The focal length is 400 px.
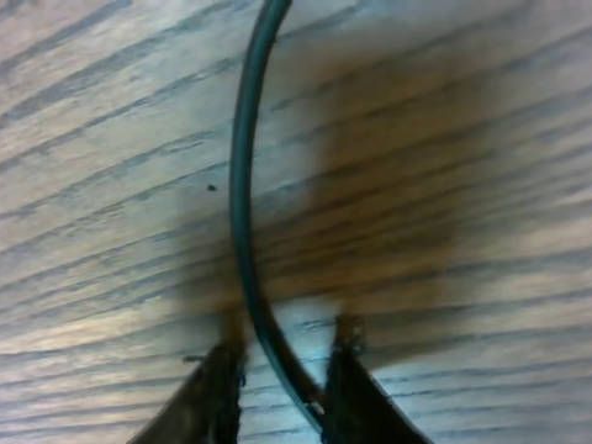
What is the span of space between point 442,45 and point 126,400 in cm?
11.3

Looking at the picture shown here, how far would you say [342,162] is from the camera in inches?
3.18

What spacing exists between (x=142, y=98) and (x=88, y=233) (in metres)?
0.04

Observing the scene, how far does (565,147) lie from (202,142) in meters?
0.07

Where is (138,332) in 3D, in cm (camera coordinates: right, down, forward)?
(-3.9, 2.8, 9.9)

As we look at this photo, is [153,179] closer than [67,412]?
Yes

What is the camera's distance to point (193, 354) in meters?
0.10

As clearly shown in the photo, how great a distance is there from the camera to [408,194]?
8.1 cm

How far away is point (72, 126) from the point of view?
0.275 ft

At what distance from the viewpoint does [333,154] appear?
0.08m

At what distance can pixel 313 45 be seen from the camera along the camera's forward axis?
7.4 centimetres

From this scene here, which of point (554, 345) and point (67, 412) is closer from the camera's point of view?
point (554, 345)

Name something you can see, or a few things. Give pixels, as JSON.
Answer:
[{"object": "cable", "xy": [242, 185]}]

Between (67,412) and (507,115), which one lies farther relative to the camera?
(67,412)

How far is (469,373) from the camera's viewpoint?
0.307 feet

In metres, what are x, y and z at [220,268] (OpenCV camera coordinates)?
(-0.017, 0.011, 0.091)

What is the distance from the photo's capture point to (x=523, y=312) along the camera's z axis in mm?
87

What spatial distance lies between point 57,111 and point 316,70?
5.5 centimetres
